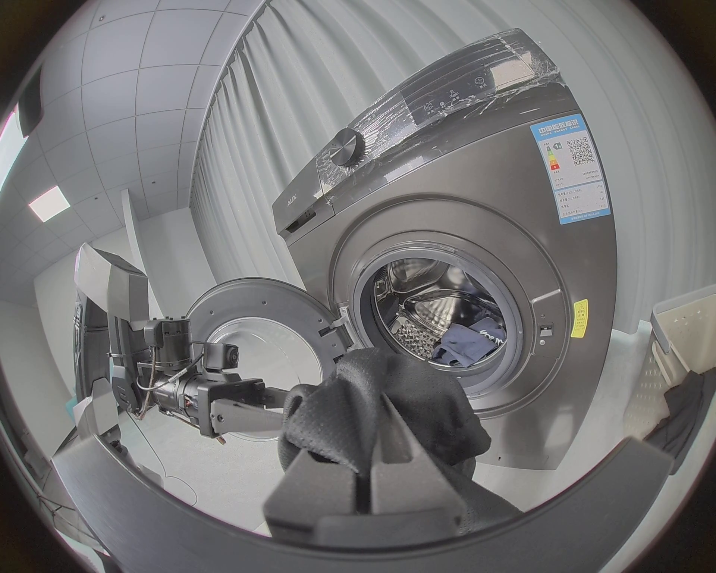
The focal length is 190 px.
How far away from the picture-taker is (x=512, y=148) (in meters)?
0.143

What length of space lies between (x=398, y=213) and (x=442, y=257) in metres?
0.089

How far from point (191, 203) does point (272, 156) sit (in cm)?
357.2

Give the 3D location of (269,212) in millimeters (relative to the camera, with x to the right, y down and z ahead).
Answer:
(-670, -557, 1330)

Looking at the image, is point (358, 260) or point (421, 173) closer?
point (421, 173)

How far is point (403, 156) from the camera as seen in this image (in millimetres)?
218

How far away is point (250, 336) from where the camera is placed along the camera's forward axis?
1.292ft

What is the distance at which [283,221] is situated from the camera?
431mm

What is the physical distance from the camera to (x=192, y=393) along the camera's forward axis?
152 mm

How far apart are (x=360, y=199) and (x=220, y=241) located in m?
2.899

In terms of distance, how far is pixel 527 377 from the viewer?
0.229 m

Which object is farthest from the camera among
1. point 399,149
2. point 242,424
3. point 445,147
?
point 399,149

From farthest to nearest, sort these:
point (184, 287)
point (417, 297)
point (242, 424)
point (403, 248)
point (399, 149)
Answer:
point (184, 287) → point (417, 297) → point (403, 248) → point (399, 149) → point (242, 424)

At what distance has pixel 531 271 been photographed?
18.7cm

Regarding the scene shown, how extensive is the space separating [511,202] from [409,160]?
133 mm

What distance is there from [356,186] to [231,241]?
2.365 metres

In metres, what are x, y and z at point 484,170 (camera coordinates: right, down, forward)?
(0.141, -0.129, 0.173)

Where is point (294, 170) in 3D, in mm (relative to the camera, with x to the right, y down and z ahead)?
(-384, -697, 1027)

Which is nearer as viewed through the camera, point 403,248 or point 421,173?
point 421,173

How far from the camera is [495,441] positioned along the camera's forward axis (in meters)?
0.303

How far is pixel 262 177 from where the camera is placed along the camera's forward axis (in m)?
1.225

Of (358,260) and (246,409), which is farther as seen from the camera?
(358,260)

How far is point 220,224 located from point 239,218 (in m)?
0.783
